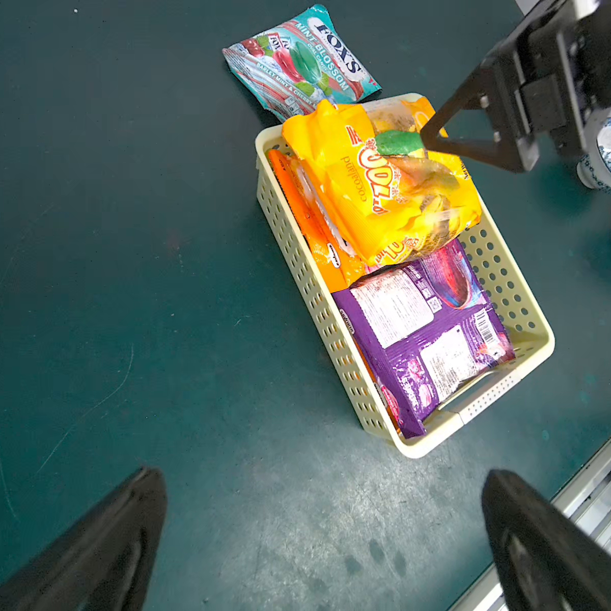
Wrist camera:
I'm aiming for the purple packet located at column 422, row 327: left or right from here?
right

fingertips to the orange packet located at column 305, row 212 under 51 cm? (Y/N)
Y

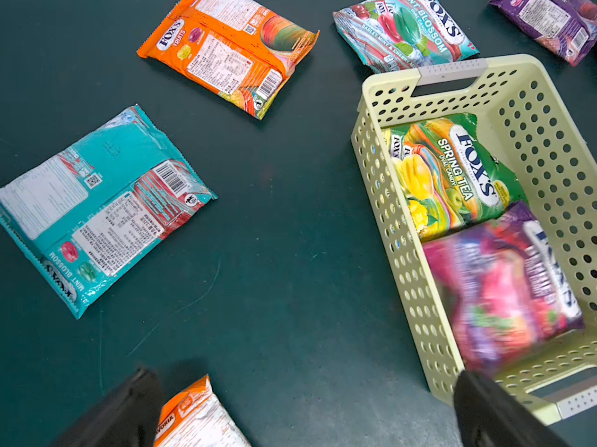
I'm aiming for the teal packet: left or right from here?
left

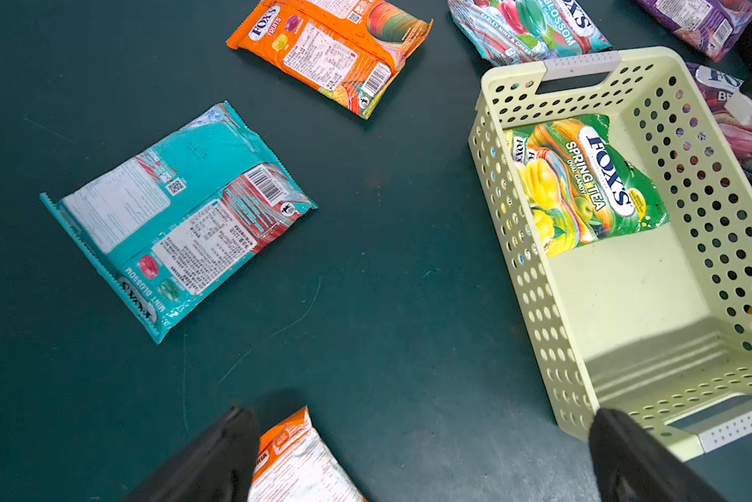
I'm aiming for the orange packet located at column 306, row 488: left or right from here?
left

